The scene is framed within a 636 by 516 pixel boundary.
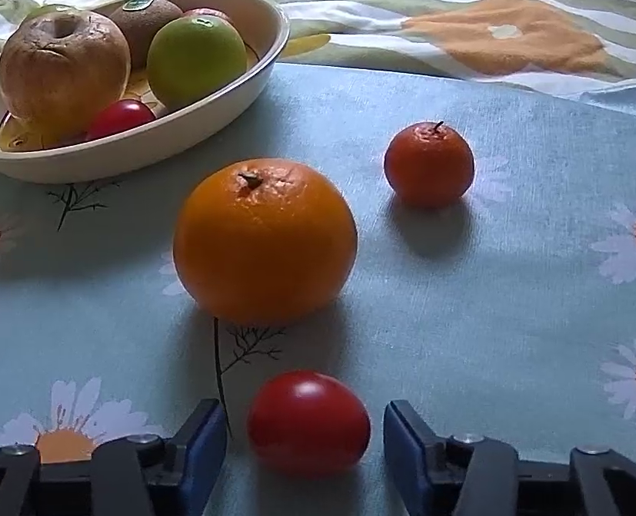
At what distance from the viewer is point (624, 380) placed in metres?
0.171

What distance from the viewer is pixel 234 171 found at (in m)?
0.184

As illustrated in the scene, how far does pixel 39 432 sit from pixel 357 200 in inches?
6.15

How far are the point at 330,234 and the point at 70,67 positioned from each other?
0.165 m

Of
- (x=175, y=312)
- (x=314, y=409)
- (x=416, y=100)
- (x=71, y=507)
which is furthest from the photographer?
(x=416, y=100)

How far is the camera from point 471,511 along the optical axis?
2.84 inches

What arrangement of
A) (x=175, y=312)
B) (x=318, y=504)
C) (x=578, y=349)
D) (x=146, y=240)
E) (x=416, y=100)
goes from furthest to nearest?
(x=416, y=100) > (x=146, y=240) > (x=175, y=312) > (x=578, y=349) > (x=318, y=504)

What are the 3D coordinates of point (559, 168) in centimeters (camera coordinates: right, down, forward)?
(11.3, -4.2, 24.9)

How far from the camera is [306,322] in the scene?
0.200m

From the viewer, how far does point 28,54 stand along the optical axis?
0.793 feet

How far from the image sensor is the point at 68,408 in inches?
7.11

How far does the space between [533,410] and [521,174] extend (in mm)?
119

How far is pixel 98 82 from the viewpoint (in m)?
0.258

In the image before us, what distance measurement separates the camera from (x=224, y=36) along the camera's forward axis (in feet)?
0.875

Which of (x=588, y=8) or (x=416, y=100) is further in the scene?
(x=588, y=8)

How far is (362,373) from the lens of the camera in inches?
7.21

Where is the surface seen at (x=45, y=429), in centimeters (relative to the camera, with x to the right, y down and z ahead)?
(-9.3, 5.9, 17.5)

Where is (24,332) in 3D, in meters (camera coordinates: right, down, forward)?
(-0.116, 0.029, 0.205)

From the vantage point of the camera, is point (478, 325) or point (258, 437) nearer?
point (258, 437)

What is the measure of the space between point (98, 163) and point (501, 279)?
0.176 m

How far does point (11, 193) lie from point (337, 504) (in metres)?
0.229

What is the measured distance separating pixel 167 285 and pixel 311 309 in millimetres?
67

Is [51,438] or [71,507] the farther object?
[51,438]
